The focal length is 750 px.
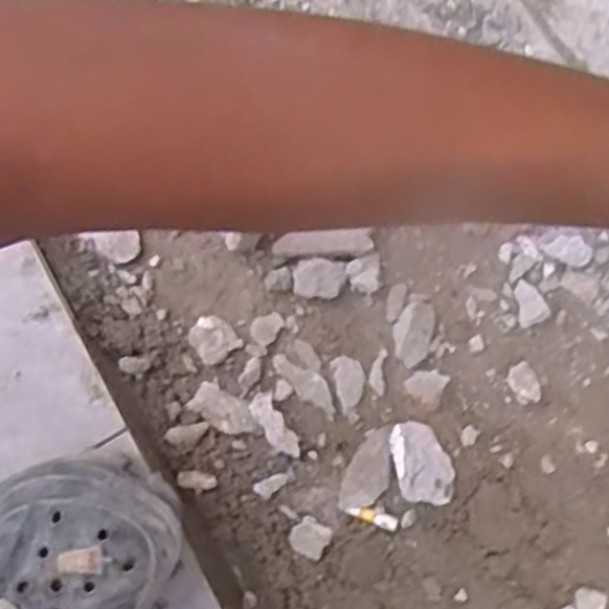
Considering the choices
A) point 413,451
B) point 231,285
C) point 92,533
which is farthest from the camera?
point 231,285

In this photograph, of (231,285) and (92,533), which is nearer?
(92,533)

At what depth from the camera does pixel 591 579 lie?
447 millimetres

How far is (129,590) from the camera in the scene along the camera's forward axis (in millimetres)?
416

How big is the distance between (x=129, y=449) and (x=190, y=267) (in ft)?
0.412

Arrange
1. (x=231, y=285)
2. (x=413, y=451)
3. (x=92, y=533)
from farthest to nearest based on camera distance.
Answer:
(x=231, y=285) > (x=413, y=451) > (x=92, y=533)

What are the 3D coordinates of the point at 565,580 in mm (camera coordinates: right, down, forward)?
(157, 165, 450)

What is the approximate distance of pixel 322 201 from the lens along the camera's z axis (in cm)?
21.9

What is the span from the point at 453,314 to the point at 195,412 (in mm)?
175

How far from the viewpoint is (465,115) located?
0.667 feet

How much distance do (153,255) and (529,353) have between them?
25.4cm

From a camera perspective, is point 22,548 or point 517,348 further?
point 517,348

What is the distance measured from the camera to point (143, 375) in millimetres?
498

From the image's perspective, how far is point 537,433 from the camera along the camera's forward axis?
18.05 inches

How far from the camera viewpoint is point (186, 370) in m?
0.503

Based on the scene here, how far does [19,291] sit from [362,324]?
213 mm

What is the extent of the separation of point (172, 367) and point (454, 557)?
21.3 cm

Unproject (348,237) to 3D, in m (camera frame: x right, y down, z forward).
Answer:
(0.029, -0.043, 0.479)

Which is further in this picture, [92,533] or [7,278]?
[7,278]

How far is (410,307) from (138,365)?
0.586 feet

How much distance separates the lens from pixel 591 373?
1.489 feet

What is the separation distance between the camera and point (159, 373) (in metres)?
0.501

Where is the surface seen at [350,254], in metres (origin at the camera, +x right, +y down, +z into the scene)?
(0.029, -0.032, 0.480)
